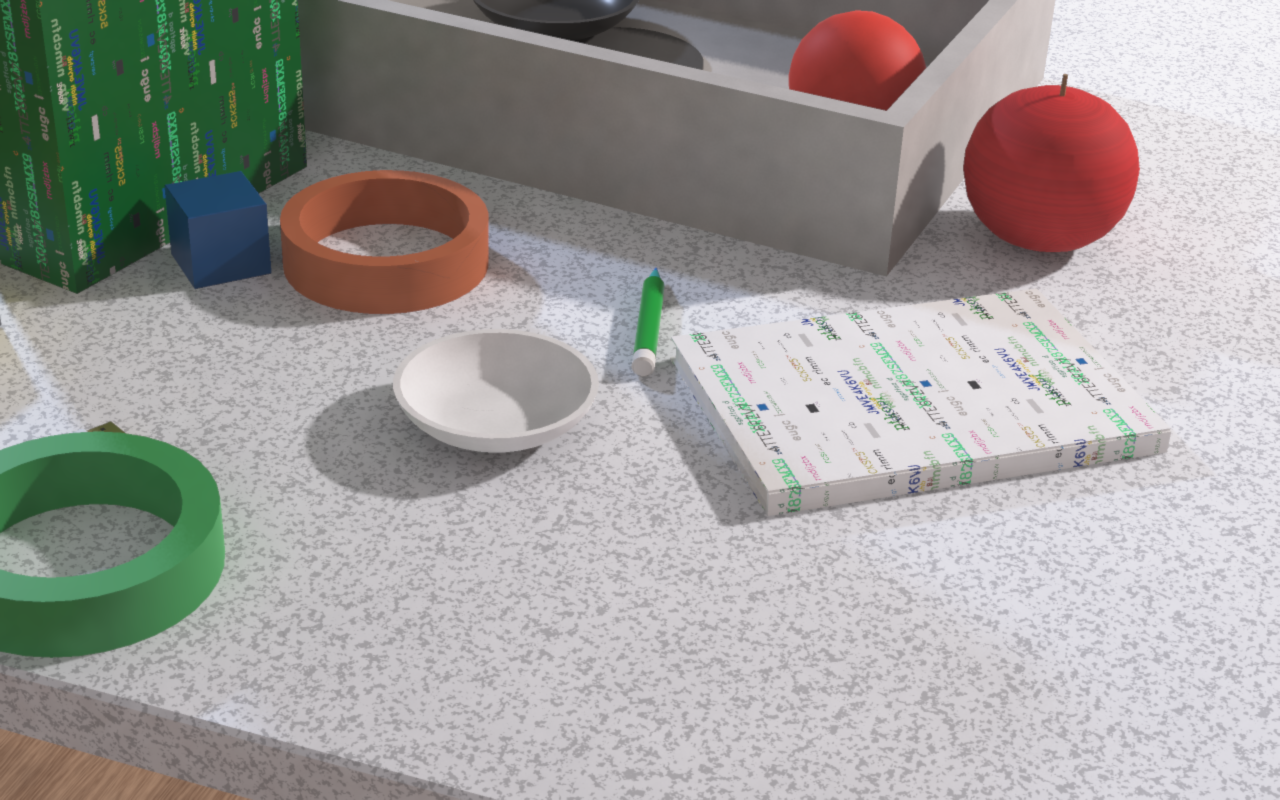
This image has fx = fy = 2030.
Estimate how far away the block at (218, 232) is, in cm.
91.1
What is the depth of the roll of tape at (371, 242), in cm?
88.7
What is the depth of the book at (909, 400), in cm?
85.9
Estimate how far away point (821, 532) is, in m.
0.763
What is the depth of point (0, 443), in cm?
79.3
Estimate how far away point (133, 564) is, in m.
0.692
